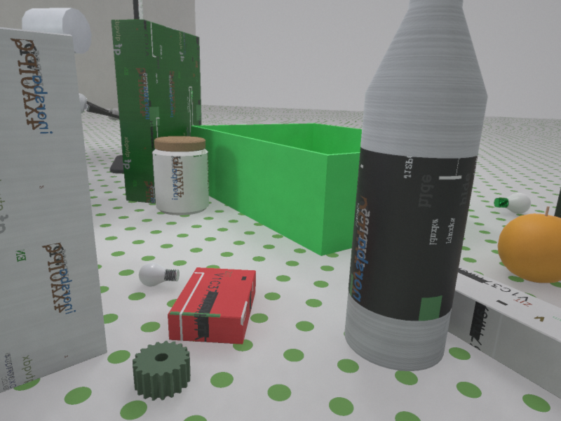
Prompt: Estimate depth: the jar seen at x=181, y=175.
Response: 586 millimetres.

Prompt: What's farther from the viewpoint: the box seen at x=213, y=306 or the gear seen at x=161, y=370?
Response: The box.

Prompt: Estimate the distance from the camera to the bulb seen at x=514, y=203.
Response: 658 millimetres.

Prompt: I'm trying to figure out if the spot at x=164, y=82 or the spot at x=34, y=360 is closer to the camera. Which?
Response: The spot at x=34, y=360.

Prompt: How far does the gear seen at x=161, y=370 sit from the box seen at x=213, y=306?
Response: 71 millimetres.

